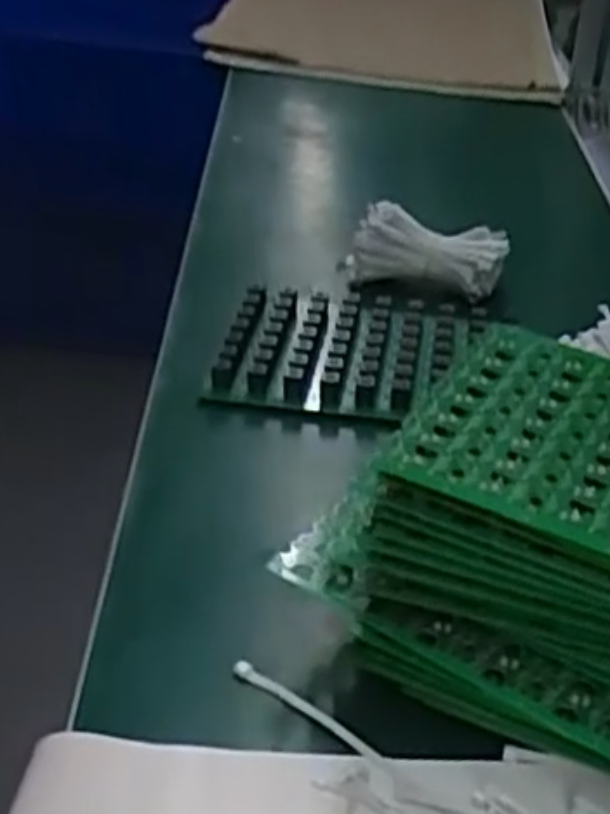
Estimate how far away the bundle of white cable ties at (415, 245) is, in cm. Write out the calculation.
Edge pixels: (352, 237), (500, 276)
Physical span ≈ 10.3 cm
Span in pixels = √((500 - 352)² + (276 - 237)²) = 153 px
Focal length ≈ 1040 px
Distance = focal length · physical span / span in pixels = 1040 · 10.3 / 153 = 70.0 cm
